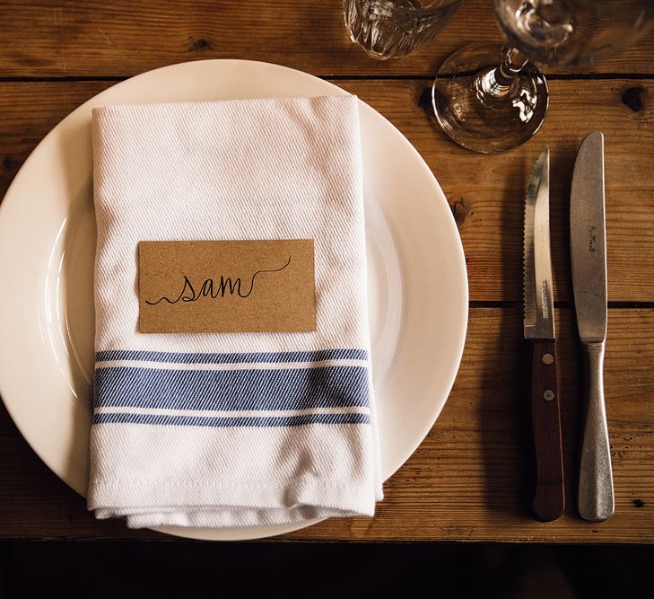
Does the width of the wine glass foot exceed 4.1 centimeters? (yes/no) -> yes
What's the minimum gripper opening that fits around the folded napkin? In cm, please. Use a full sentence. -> Edge to edge, the folded napkin spans 14.6 centimeters.
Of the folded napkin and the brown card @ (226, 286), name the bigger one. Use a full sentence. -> The bigger of the two, the folded napkin or the brown card @ (226, 286), is the folded napkin.
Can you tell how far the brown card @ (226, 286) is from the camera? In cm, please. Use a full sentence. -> The photo places the brown card @ (226, 286) at a depth of 46.6 centimeters.
